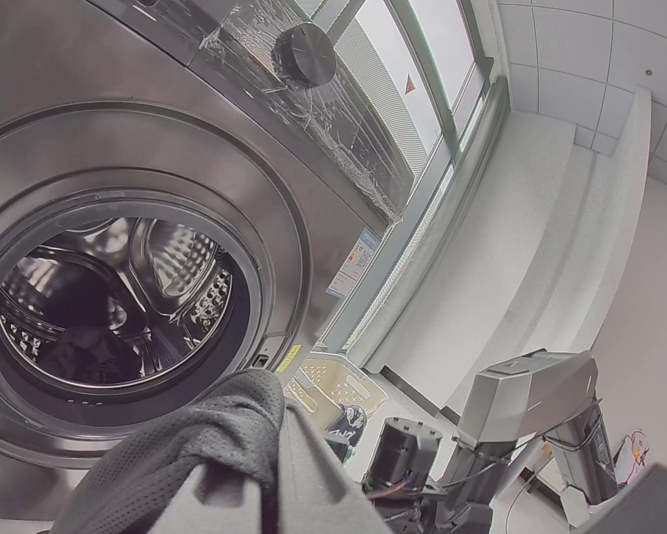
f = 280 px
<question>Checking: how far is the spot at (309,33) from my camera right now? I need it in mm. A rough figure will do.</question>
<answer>The spot at (309,33) appears at a camera distance of 199 millimetres.</answer>
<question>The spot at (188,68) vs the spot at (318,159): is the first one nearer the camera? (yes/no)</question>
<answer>Yes</answer>
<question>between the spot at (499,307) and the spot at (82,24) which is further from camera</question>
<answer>Comparing how far the spot at (499,307) and the spot at (82,24) are from the camera, the farther is the spot at (499,307).</answer>
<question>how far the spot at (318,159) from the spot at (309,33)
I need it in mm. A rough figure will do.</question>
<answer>The spot at (318,159) and the spot at (309,33) are 124 millimetres apart.</answer>
